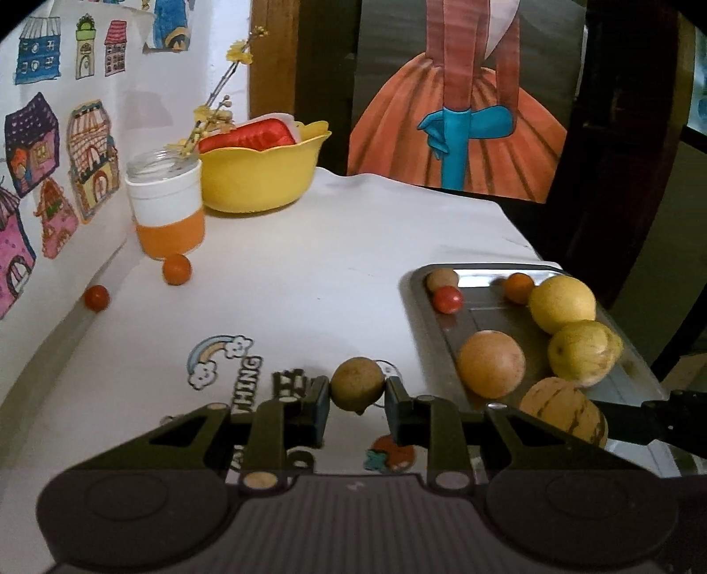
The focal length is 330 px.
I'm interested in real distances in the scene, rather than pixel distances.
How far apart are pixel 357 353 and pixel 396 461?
0.286 ft

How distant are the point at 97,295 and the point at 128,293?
3.7 centimetres

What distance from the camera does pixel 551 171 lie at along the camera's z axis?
768 mm

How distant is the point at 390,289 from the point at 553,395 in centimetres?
19.7

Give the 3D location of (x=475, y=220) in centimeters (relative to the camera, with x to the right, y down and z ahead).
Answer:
(17.5, -12.7, 44.9)

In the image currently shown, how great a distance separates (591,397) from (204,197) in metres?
0.460

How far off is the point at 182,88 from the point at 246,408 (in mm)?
432

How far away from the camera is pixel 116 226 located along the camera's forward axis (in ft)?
0.845

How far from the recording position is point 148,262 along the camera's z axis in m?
0.303

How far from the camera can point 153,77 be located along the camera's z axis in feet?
0.851

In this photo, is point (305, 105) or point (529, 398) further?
point (305, 105)

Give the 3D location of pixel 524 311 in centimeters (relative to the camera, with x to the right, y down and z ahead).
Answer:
(16.2, 0.4, 28.7)

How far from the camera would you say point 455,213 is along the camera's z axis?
0.457 metres

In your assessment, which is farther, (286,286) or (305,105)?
(305,105)

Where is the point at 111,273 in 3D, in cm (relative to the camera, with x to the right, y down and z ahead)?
(-24.4, -3.2, 25.8)

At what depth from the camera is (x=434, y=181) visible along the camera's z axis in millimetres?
788

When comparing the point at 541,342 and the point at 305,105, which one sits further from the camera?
the point at 305,105

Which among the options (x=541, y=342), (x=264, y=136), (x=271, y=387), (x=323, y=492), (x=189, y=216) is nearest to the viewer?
(x=323, y=492)

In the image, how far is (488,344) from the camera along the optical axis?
202 millimetres

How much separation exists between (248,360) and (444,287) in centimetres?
17.1

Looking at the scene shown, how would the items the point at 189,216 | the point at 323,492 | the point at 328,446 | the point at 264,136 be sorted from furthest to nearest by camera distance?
1. the point at 264,136
2. the point at 189,216
3. the point at 328,446
4. the point at 323,492

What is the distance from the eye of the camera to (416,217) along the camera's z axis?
1.416ft

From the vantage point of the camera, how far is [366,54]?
56.7 cm
